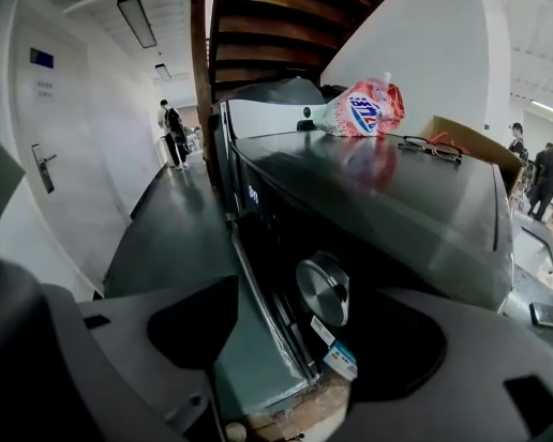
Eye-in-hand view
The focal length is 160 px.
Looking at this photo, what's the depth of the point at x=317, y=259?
5.1 in.
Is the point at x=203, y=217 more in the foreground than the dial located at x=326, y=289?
No.
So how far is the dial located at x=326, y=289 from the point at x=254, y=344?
34.2 in.
